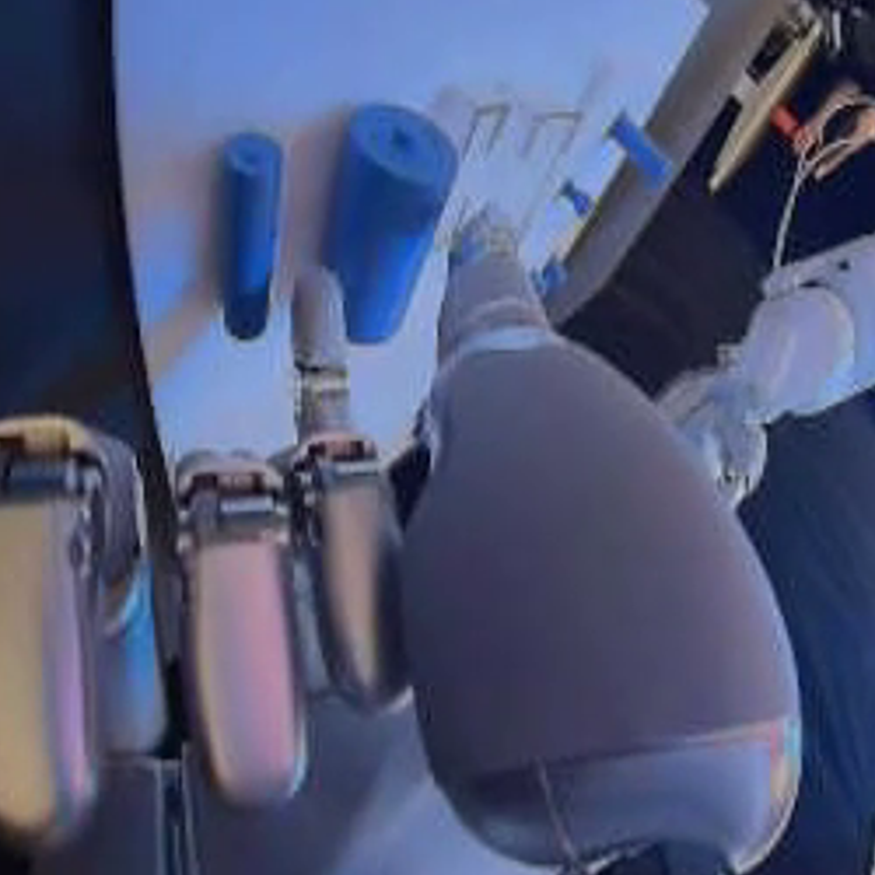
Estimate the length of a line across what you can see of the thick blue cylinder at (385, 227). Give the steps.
True size ≈ 3.0 cm
Edges: (332, 209), (431, 243)
Apparent size = √((431 − 332)² + (243 − 209)²) = 105 px
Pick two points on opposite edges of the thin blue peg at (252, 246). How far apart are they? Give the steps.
True size ≈ 4.7 cm
Edges: (252, 134), (252, 337)
Apparent size = 337 − 134 = 203 px
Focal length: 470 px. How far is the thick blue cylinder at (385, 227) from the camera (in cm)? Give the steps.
Depth = focal length × true size ÷ apparent size = 470 × 3.0 ÷ 105 = 13.4 cm
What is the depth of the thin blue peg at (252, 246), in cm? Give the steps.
Depth = focal length × true size ÷ apparent size = 470 × 4.7 ÷ 203 = 10.9 cm
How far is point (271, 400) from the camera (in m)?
0.196
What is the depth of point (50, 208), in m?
0.080
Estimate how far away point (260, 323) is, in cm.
13.1
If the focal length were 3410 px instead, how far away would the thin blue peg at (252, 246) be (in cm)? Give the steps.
Depth = focal length × true size ÷ apparent size = 3410 × 4.7 ÷ 203 = 79.0 cm
